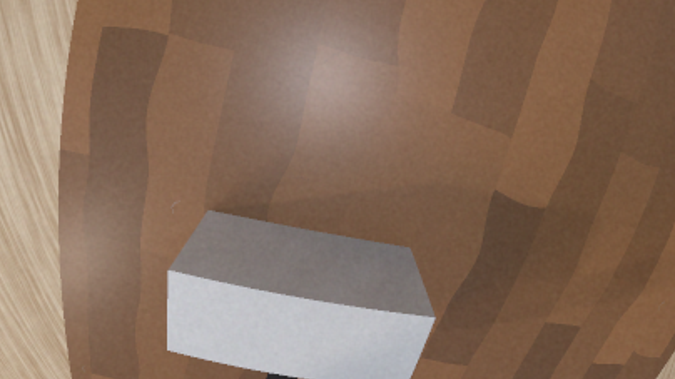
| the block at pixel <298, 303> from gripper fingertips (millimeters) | 49 |
